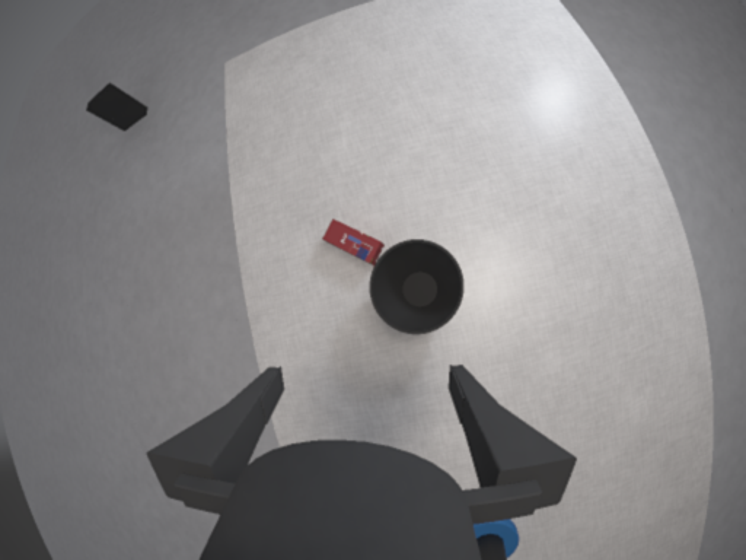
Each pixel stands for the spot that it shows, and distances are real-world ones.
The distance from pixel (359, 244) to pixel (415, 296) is 9.8 centimetres.
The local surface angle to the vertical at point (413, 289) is 90 degrees.
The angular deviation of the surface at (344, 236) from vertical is 90 degrees.
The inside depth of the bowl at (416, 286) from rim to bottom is 5.0 centimetres.
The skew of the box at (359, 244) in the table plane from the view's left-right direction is 28 degrees.
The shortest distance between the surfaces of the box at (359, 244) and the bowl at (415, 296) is 2.3 centimetres.
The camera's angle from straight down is 14 degrees.
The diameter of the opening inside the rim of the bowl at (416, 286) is 10.1 centimetres.
